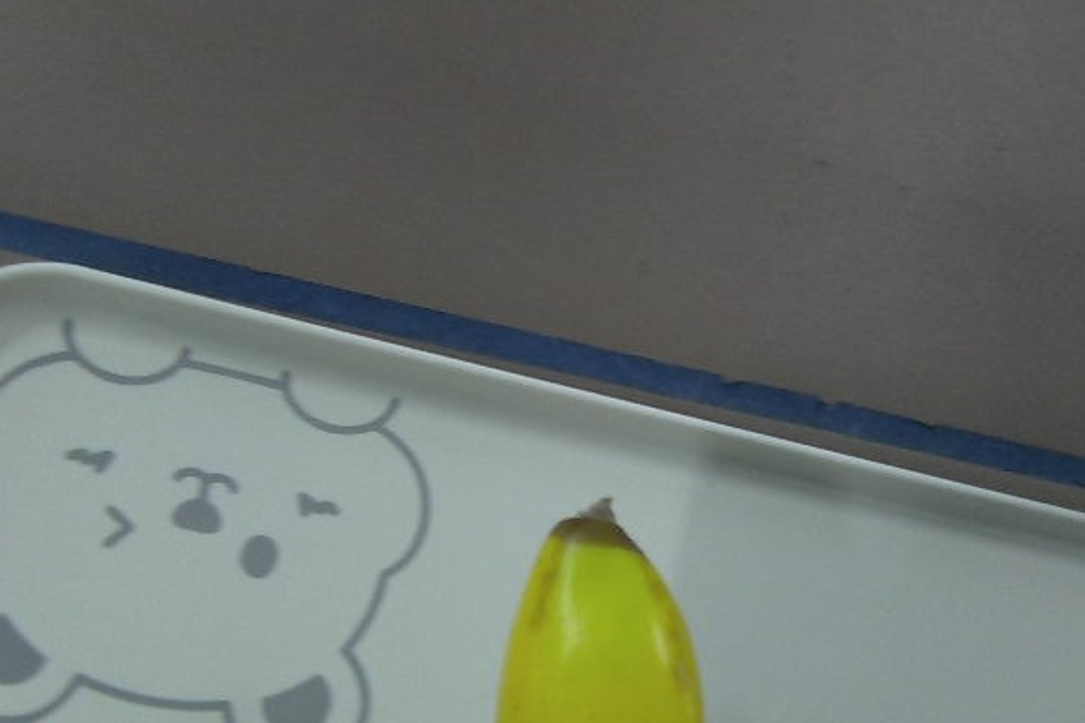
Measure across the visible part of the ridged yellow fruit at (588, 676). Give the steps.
True span ≈ 3.1 cm
Edge pixels: (504, 676), (699, 676)
Span in pixels = 699 - 504 = 195 px
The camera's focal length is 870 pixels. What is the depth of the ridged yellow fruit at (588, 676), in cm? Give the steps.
Depth = focal length × true span / span in pixels = 870 × 3.1 / 195 = 13.8 cm
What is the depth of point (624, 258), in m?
0.261
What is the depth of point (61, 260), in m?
0.227
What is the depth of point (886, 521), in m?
0.260
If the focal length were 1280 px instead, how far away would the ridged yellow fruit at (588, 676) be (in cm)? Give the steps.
Depth = focal length × true span / span in pixels = 1280 × 3.1 / 195 = 20.3 cm
